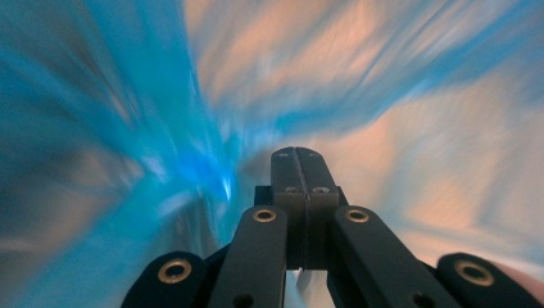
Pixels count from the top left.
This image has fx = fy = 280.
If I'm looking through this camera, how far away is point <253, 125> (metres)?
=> Roughly 0.286 metres.
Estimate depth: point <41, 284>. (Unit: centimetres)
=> Roughly 23.2 centimetres.
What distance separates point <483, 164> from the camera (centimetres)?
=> Roughly 34.6 centimetres.
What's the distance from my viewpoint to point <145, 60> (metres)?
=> Roughly 0.269 metres.
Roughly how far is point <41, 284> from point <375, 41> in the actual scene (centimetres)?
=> Roughly 41.1 centimetres.
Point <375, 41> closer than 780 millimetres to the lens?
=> Yes.
